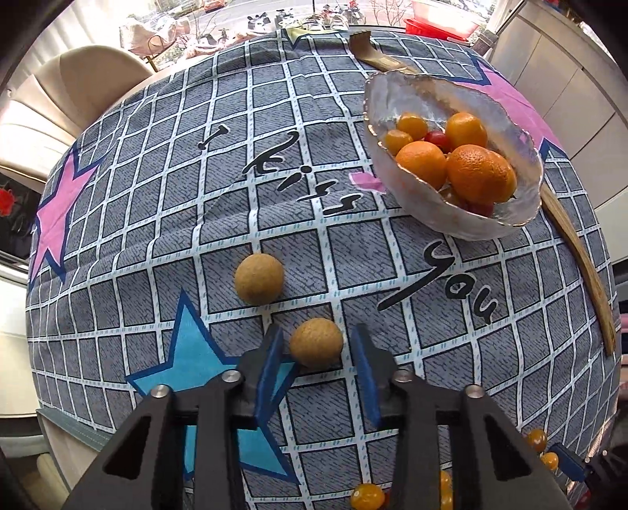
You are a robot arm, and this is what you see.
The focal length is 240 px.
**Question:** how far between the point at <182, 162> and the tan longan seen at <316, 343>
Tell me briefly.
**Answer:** 171 mm or so.

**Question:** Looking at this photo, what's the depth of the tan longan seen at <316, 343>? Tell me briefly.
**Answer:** Somewhere near 107 mm.

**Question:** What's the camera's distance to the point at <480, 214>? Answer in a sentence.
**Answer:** I'd say 109 mm.

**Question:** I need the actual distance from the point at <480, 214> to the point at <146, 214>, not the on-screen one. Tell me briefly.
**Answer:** Around 228 mm, point to point.

